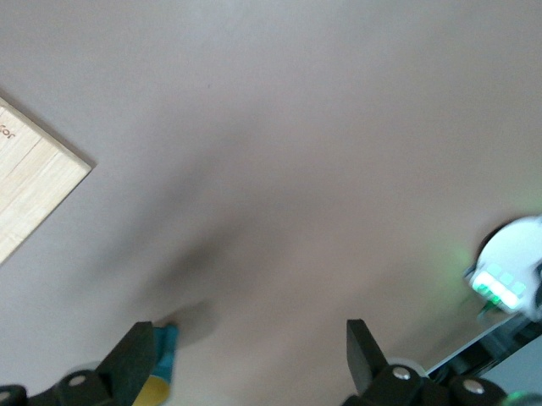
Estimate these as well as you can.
> What's the move from fingertips to the board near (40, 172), per gripper axis? Use a full sentence.
Seen from the gripper's frame, the fingertips reach the board by moving 11.0 inches to the left, 2.8 inches up and 10.2 inches forward.
